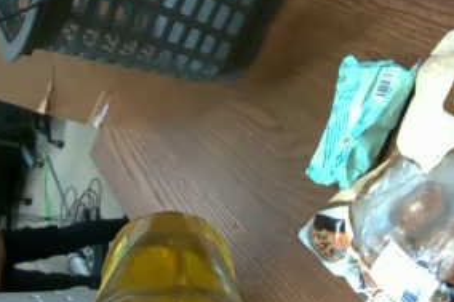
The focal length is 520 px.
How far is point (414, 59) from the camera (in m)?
0.451
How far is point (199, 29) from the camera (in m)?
0.580
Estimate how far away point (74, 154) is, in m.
2.788
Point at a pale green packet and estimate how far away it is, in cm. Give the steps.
Pixel: (374, 83)
Edges: (341, 188), (380, 63)
Size in pixels = √((380 − 341)² + (188 − 63)²) = 131 px
Physical size ≈ 11.3 cm
Distance = focal length × physical size ÷ size in pixels = 520 × 11.3 ÷ 131 = 44.9 cm
